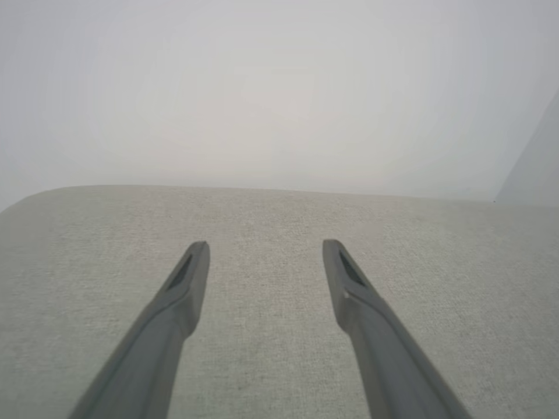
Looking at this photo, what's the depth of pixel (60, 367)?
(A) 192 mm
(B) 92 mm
A
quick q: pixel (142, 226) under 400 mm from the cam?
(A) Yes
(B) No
A
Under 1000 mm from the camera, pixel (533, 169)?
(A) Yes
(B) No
A
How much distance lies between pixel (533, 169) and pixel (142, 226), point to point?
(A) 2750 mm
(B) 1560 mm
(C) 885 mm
C
